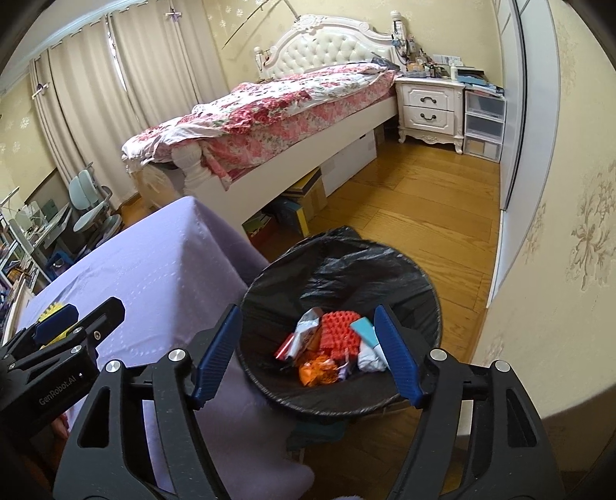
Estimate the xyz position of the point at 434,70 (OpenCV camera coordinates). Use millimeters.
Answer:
(958, -1358, 1246)

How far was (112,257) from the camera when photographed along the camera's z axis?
279 mm

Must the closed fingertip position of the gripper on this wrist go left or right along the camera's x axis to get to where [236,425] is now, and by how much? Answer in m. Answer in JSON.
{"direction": "left", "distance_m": 0.067}

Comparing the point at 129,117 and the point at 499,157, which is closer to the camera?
the point at 499,157

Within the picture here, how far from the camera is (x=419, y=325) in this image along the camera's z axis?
264 millimetres

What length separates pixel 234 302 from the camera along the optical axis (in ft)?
1.056

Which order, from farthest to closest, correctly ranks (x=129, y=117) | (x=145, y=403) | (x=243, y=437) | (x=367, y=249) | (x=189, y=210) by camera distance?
(x=129, y=117), (x=367, y=249), (x=189, y=210), (x=243, y=437), (x=145, y=403)

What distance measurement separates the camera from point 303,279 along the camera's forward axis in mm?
382

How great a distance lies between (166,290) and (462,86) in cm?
186.1

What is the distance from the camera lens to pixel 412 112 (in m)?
1.462

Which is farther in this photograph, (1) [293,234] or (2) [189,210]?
(1) [293,234]

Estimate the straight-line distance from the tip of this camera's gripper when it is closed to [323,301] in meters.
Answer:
0.247

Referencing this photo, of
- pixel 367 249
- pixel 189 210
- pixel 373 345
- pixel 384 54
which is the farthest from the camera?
pixel 384 54

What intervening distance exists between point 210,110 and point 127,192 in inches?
87.63

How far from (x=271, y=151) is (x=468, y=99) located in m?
1.478

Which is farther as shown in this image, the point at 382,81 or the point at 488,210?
the point at 382,81

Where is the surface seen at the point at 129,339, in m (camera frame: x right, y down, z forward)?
(-0.163, 0.082, 0.157)

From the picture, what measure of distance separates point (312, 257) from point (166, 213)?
24.7 cm

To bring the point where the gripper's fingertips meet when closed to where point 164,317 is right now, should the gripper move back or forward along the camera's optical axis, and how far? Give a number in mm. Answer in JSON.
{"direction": "forward", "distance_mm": 39}

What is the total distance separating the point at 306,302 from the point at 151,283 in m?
0.237

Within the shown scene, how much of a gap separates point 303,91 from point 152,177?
3.231 ft

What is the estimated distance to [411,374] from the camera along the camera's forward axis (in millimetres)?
68

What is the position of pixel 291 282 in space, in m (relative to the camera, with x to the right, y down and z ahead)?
(-0.029, 0.054, 0.374)

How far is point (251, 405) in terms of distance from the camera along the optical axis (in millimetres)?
208

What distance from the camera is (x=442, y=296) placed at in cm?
74.5

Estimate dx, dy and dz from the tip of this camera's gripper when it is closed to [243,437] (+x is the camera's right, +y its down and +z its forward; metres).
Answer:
(-0.063, 0.140, 0.034)

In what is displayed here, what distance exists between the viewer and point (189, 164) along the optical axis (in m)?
0.611
